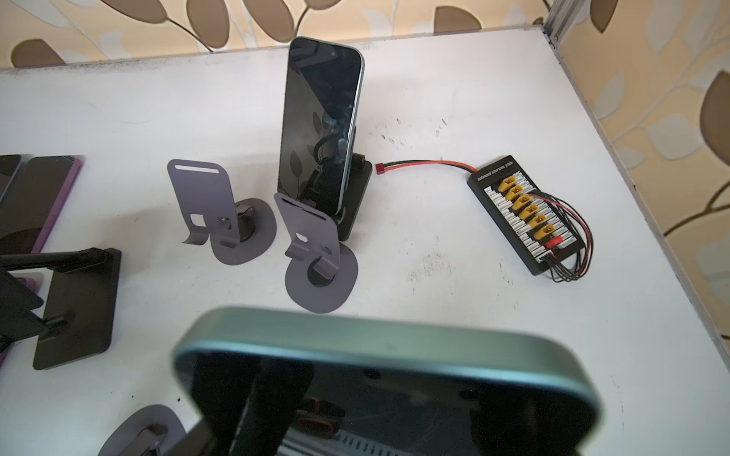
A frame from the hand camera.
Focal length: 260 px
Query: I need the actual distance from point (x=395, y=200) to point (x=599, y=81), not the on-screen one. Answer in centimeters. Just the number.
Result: 35.7
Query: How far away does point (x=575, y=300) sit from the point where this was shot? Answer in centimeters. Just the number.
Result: 29.5
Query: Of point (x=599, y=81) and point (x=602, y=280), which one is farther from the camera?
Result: point (x=599, y=81)
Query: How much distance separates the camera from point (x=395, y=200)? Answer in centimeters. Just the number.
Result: 35.3
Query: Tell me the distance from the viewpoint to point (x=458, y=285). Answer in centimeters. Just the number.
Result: 30.5
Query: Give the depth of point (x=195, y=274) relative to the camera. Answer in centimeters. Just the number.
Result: 32.0
